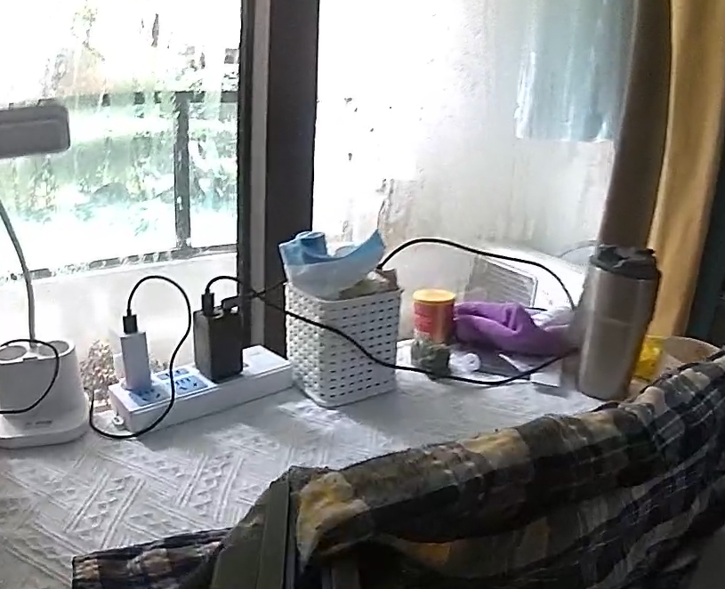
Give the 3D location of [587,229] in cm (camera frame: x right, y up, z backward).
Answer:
(41.4, 12.6, -94.4)

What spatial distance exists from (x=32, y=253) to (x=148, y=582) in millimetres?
381

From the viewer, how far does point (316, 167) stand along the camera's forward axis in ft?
2.13

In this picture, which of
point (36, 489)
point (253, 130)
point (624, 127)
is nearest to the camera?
point (36, 489)

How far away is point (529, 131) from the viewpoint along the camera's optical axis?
2.753 feet

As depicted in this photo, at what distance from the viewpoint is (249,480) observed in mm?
428

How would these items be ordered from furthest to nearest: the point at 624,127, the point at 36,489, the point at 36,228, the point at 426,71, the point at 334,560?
1. the point at 624,127
2. the point at 426,71
3. the point at 36,228
4. the point at 36,489
5. the point at 334,560

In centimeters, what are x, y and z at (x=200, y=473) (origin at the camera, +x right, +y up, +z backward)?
(-13.5, -15.0, -42.7)

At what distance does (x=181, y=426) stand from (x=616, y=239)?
2.496 ft

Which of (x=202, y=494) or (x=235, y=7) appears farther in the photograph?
(x=235, y=7)

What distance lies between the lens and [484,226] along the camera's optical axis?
0.84 metres

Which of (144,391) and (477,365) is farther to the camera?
(477,365)

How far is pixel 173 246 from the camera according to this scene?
1.995 ft

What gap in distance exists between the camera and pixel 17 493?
364mm

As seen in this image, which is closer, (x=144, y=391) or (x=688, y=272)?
(x=144, y=391)

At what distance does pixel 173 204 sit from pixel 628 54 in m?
0.80

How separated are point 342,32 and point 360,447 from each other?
0.48 meters

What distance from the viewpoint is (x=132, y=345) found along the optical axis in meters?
0.50

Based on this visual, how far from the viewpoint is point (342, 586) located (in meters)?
0.08

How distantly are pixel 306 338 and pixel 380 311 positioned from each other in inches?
3.19

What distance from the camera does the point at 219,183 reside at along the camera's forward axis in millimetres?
622

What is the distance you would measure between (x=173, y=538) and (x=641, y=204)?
0.87 metres

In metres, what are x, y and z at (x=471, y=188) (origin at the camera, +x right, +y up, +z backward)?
(0.165, 0.161, -0.803)
